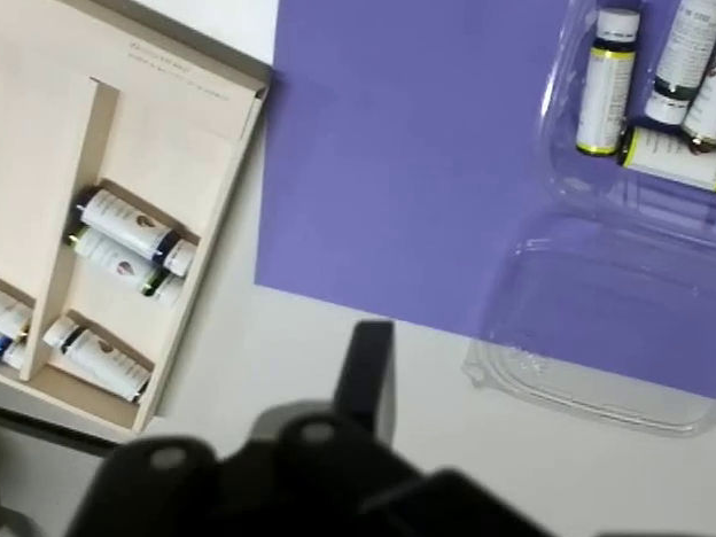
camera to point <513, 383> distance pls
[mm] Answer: About 572 millimeters.
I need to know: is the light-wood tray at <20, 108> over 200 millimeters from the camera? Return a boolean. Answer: true
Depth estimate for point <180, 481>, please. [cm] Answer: The depth is 10.5 centimeters.
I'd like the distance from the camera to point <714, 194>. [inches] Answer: Looks like 18.7 inches.
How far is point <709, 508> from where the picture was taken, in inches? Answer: Approximately 23.1 inches.
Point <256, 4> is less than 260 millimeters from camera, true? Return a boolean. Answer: false
